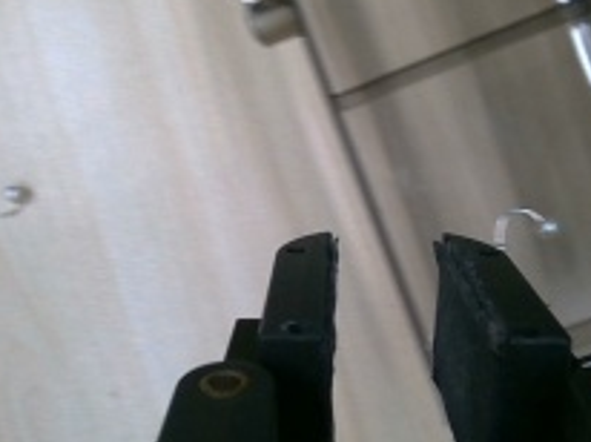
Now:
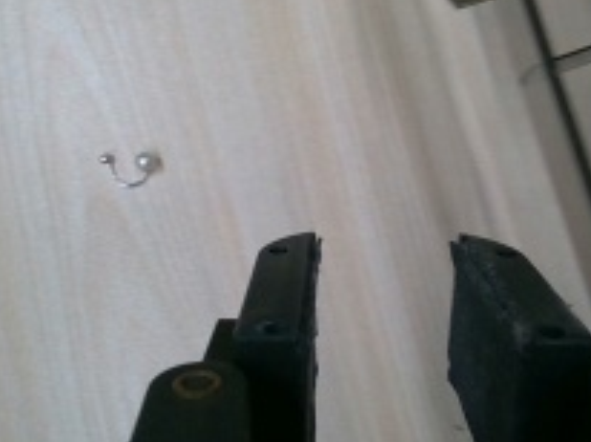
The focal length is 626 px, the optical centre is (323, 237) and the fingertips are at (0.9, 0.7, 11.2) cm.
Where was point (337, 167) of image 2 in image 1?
[195, 189]
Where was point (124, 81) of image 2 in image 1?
out of view
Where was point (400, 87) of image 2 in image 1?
[249, 112]
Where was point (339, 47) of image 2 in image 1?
[191, 77]
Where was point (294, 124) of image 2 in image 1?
[153, 150]
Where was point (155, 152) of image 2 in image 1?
[23, 184]
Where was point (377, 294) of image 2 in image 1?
[239, 306]
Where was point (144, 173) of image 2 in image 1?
[15, 204]
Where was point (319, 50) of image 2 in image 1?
[172, 80]
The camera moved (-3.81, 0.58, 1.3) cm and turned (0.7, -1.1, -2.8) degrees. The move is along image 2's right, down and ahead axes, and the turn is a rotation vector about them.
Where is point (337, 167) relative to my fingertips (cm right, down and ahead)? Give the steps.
Same point in image 1: (195, 189)
Lens distortion: small
Without the rotation = (195, 189) rotated by (-0.7, 1.1, 2.8) degrees = (210, 191)
Parallax in x = 210 - 337 = -127 px
Pixels from centre = 210 - 323 = -113 px
Depth = (focal length · move right - pixels from centre · move ahead) / parallax = (626 · (-3.81) - (-113) · 1.3) / (-127) = (-2385.06 - (-146.9)) / (-127) = -2238.16 / (-127) = 17.6 cm
Right of the camera = (x - centre x) · depth / focal length = (337 - 323) · 17.6 / 626 = 0.4 cm
Down from the camera = (y - centre y) · depth / focal length = (167 - 237) · 17.6 / 626 = -2.0 cm
From the fingertips = (right, down, depth) - fingertips = (0.4, -2.0, 17.6) - (0.9, 0.7, 11.2) = (-0.5, -2.7, 6.4) cm
Between the fingers? no
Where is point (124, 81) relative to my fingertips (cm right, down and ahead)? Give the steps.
Same point in image 1: out of view, so can't triangulate
Depth ≈ 17.8 cm
Right of the camera = (x - centre x) · depth / focal length = (124 - 323) · 17.8 / 626 = -5.7 cm
Down from the camera = (y - centre y) · depth / focal length = (81 - 237) · 17.8 / 626 = -4.4 cm
From the fingertips = (right, down, depth) - fingertips = (-5.7, -4.4, 17.8) - (0.9, 0.7, 11.2) = (-6.6, -5.1, 6.6) cm
Between the fingers? no
